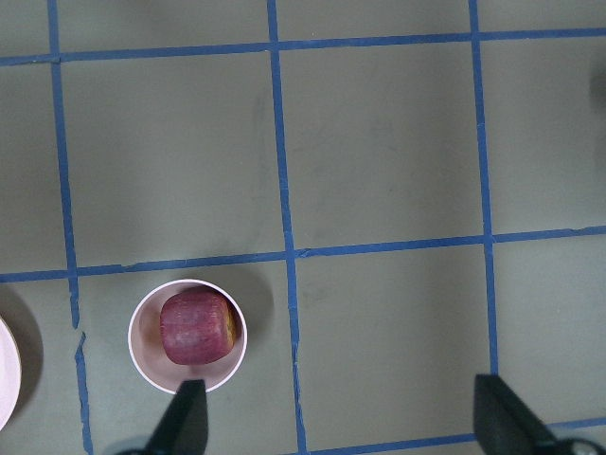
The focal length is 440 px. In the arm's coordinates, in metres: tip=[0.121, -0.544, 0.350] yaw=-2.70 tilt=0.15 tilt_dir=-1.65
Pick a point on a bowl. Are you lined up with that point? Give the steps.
Bowl: pixel (165, 374)
Spot straight below the gripper: (295, 288)
Error right in the image ≈ -0.143 m
Error up in the image ≈ -0.086 m
Image right, in the arm's axes = (cos(yaw), sin(yaw)) = (cos(-2.70), sin(-2.70)) = (-0.904, -0.427)
Image up, in the arm's axes = (-sin(yaw), cos(yaw)) = (0.427, -0.904)
Move = error right × image right + error up × image up = -0.143 × (-0.904, -0.427) + (-0.086) × (0.427, -0.904) = (0.093, 0.139) m
Goal = tip + move = (0.121, -0.544) + (0.093, 0.139) = (0.214, -0.405) m
Distance to move = √(0.093² + 0.139²) = 0.167 m
Lined up (within 0.02 m)? 0.167 ≥ 0.02, so no
